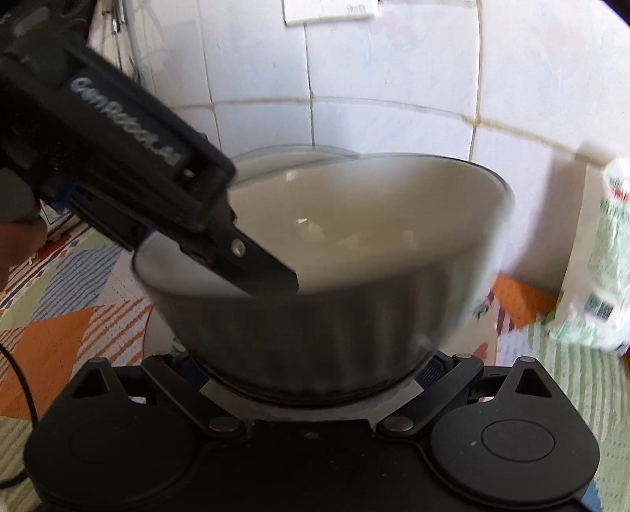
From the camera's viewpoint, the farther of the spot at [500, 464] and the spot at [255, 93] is the spot at [255, 93].
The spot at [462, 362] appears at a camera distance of 8 cm.
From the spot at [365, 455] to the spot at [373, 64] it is 23 cm.
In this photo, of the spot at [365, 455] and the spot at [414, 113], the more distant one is the spot at [414, 113].
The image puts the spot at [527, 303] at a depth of 19 cm.
